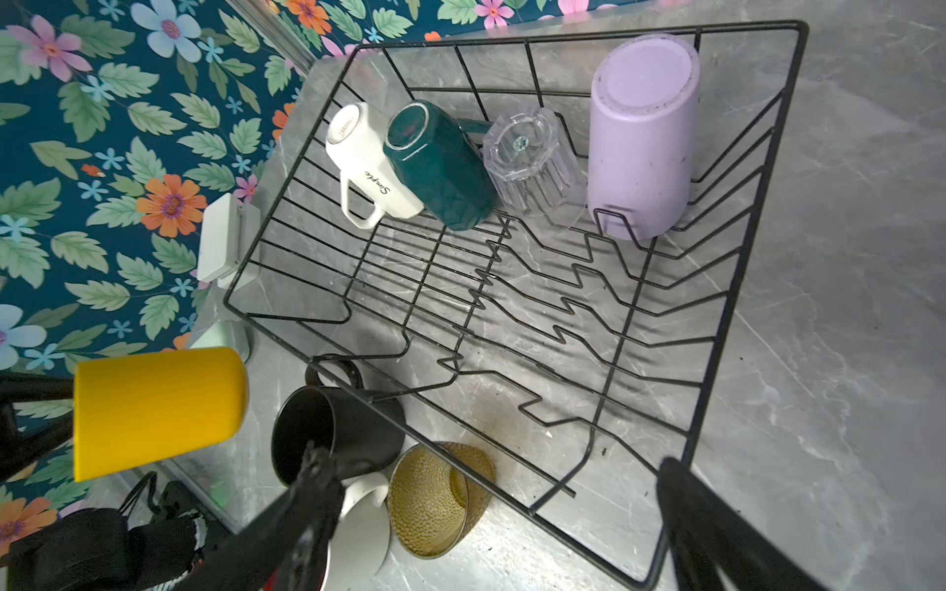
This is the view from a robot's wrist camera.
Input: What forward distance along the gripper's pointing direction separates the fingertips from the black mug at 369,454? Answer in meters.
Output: Estimated 0.15 m.
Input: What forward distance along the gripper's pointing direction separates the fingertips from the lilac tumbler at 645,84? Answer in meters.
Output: Estimated 0.16 m.
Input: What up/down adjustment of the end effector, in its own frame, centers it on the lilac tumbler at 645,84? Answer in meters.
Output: The gripper should go 0.10 m up.
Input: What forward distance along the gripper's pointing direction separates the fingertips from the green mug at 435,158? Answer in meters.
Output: Estimated 0.24 m.
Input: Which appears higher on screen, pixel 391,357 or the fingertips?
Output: Pixel 391,357 is higher in the frame.
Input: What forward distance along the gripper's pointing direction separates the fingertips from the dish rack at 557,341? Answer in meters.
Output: Estimated 0.21 m.
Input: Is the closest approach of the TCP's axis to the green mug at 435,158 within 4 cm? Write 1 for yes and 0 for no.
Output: 0
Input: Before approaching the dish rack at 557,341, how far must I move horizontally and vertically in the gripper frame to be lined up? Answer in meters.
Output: It's 0.06 m right and 0.11 m down.
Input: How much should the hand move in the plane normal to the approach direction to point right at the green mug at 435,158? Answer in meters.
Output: You'd move 0.05 m left and 0.05 m up.
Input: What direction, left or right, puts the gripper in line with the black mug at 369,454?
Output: Left, no doubt.
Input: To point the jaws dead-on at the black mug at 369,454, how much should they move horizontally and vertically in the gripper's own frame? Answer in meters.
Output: Shift 0.12 m left and 0.19 m down.
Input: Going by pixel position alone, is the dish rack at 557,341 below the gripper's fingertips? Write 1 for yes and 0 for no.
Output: 0.
